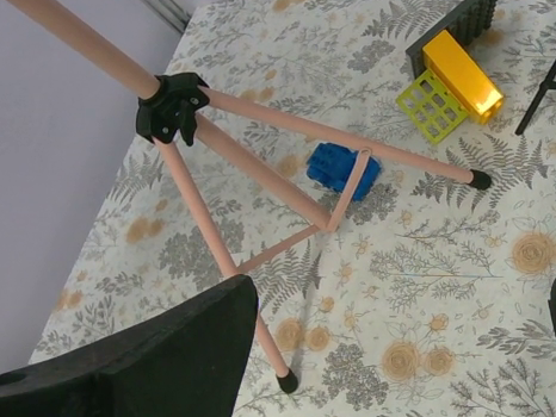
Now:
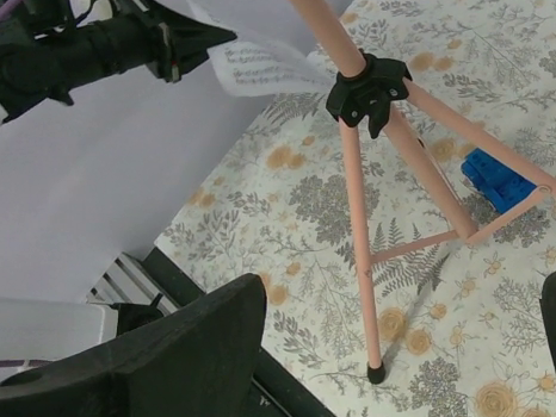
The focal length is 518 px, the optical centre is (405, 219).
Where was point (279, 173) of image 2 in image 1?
[142, 244]
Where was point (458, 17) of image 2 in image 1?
[267, 51]
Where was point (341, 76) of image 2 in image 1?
[142, 100]
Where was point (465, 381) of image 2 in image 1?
[370, 354]
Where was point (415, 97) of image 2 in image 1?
[217, 100]
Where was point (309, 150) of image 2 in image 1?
[165, 213]
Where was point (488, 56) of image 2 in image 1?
[303, 75]
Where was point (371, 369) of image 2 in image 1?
[282, 381]
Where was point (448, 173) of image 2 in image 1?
[298, 184]
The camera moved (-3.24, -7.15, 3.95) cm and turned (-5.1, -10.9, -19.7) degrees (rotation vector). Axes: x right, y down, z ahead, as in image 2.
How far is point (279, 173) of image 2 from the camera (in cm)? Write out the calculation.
Match in image 1: (142, 244)
Lens distortion: small
Corrected for the turn = (142, 244) rotated by (5.1, 10.9, 19.7) degrees = (267, 130)
Disparity in y = 130 - 173 = -43 px
Pixels from centre = 130 - 219 = -89 px
Depth = (focal length · move down - pixels from centre · move ahead) / disparity = (518 · (-7.15) - (-89) · 3.95) / (-43) = (-3703.7 - (-351.55)) / (-43) = -3352.15 / (-43) = 78.0 cm
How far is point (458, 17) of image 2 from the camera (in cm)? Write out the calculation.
Match in image 1: (267, 51)
Lens distortion: small
Corrected for the turn = (267, 51) rotated by (5.1, 10.9, 19.7) degrees = (437, -18)
Disparity in y = -18 - 17 = -35 px
Pixels from centre = -18 - 219 = -237 px
Depth = (focal length · move down - pixels from centre · move ahead) / disparity = (518 · (-7.15) - (-237) · 3.95) / (-35) = (-3703.7 - (-936.15)) / (-35) = -2767.55 / (-35) = 79.1 cm
